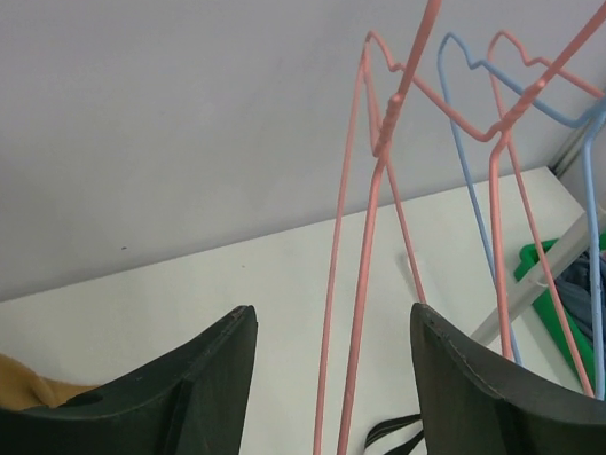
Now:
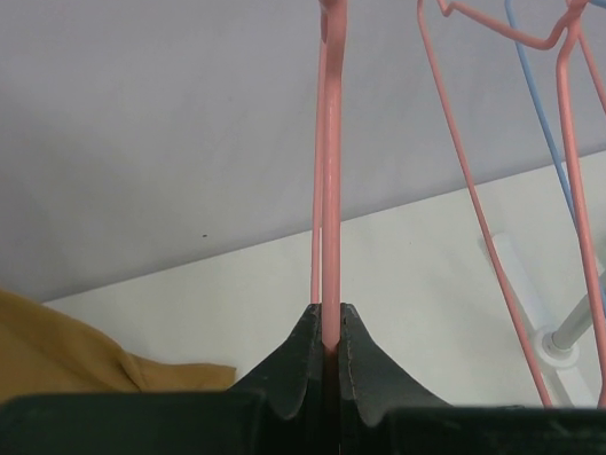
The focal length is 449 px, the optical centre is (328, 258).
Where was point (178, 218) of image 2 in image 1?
[95, 230]
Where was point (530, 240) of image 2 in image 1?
[441, 257]
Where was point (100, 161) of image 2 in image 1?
[10, 170]
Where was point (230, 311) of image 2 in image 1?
[152, 326]
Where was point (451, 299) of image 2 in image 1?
[371, 313]
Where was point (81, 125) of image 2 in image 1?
out of view
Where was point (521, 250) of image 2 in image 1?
[433, 267]
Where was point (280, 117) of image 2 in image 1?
[211, 135]
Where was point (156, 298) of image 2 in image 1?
[68, 313]
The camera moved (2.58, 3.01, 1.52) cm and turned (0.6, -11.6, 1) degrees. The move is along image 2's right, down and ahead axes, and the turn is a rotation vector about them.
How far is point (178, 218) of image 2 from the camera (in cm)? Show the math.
In image 1: (95, 230)
Lens distortion: small
Without the rotation = (95, 230) rotated by (-0.6, 11.6, -1) degrees = (200, 240)
Parallax in x = 200 - 178 = 22 px
Pixels from centre = 200 - 328 = -128 px
Depth = (focal length * move right - pixels from centre * move ahead) / parallax = (449 * 2.58 - (-128) * 1.52) / 22 = (1158.42 - (-194.56)) / 22 = 1352.98 / 22 = 61.5 cm
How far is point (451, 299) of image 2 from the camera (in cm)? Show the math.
In image 1: (371, 313)
Lens distortion: small
Without the rotation = (371, 313) rotated by (-0.6, 11.6, -1) degrees = (467, 319)
Parallax in y = 319 - 299 = 20 px
Pixels from centre = 319 - 258 = 61 px
Depth = (focal length * move down - pixels from centre * move ahead) / parallax = (449 * 3.01 - 61 * 1.52) / 20 = (1351.49 - 92.72) / 20 = 1258.77 / 20 = 62.9 cm
